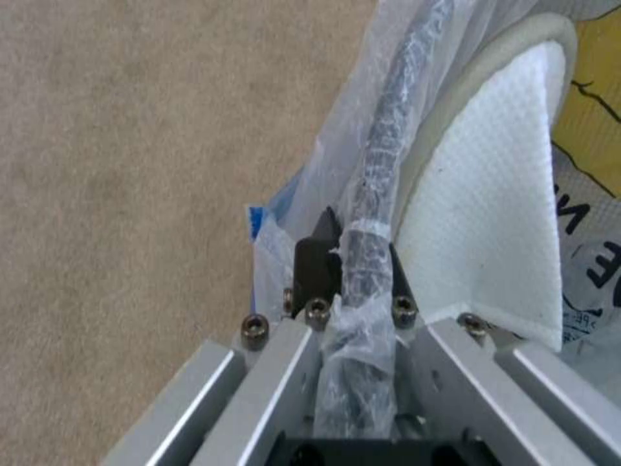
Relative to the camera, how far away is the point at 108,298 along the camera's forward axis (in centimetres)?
34.7

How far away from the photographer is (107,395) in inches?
12.62

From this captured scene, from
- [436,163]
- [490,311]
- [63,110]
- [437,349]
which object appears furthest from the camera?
[63,110]

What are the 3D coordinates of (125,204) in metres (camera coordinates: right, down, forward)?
(-0.228, -0.028, 0.381)

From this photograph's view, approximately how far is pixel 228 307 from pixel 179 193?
12.7 centimetres

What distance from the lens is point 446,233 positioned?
6.46 inches

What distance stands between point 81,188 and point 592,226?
501 mm

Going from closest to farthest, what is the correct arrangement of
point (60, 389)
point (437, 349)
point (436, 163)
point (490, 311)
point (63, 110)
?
point (437, 349) < point (436, 163) < point (490, 311) < point (60, 389) < point (63, 110)

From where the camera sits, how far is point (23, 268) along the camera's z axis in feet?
1.165

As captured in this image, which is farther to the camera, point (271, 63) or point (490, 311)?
point (271, 63)

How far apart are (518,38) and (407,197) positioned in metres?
0.065

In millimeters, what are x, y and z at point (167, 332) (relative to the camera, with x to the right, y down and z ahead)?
(-160, 80, 344)

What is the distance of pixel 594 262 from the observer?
19.3 centimetres

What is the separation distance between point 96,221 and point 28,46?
0.259 meters

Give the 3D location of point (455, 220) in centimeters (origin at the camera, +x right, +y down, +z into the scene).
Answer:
(7.3, -0.6, 16.1)

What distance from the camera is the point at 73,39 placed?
0.461 metres

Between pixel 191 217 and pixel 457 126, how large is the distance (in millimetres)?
325

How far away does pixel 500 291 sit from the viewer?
6.88 inches

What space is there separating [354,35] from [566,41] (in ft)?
1.390

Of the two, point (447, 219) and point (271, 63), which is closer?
point (447, 219)

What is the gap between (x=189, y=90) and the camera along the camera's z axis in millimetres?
444

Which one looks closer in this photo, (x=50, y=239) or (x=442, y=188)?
(x=442, y=188)

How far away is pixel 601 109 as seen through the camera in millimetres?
170
